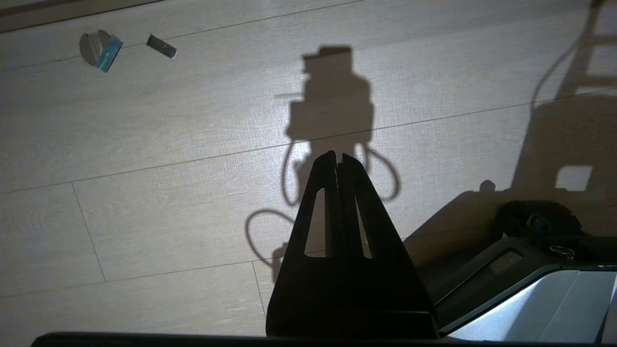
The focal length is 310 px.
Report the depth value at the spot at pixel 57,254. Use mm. 579 mm
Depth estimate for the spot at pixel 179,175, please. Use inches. 21.2 in
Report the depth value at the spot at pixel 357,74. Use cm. 49.6 cm
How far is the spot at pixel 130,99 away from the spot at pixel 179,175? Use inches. 5.7 in
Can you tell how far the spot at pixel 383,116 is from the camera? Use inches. 20.0 in
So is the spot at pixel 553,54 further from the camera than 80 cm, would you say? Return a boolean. False
